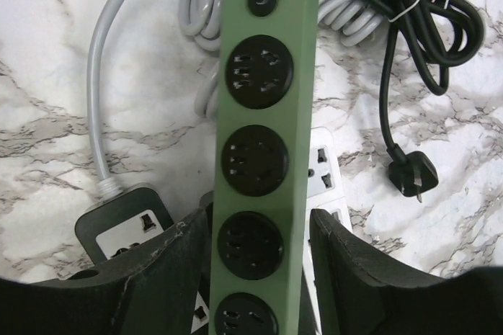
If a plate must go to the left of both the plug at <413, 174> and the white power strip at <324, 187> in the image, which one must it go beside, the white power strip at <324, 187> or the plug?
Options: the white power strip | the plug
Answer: the white power strip
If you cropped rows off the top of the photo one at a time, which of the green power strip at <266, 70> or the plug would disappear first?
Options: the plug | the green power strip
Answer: the green power strip
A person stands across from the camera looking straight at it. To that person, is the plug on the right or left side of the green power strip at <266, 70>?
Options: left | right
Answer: left
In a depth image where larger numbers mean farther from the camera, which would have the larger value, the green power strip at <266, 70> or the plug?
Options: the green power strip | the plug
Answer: the plug
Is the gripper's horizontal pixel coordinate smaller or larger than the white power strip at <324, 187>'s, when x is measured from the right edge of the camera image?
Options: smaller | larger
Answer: larger
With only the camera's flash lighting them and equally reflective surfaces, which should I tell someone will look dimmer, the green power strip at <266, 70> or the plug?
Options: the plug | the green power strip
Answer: the plug
